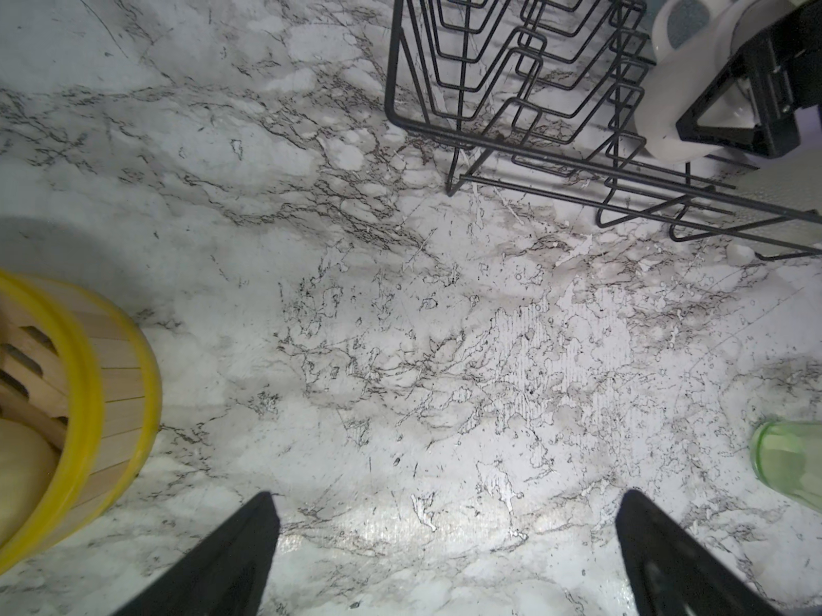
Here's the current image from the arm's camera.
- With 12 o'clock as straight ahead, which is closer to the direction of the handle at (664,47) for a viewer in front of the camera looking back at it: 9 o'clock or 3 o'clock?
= 9 o'clock
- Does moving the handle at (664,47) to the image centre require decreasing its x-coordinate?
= yes
